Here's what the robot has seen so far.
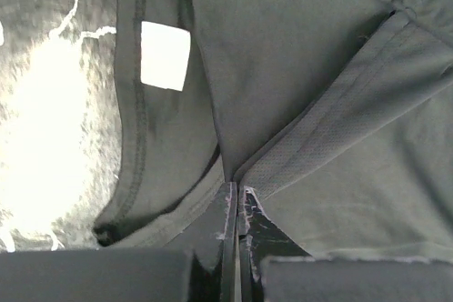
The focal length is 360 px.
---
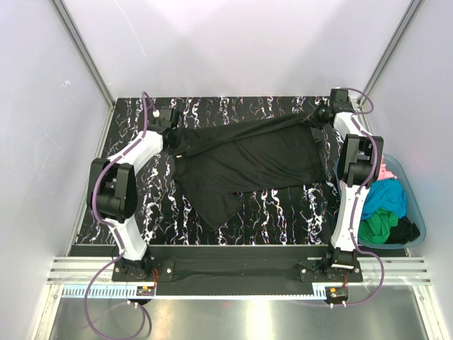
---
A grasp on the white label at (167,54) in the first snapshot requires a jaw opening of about 2.5 centimetres.
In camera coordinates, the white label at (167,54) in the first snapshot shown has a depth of 19.0 centimetres.
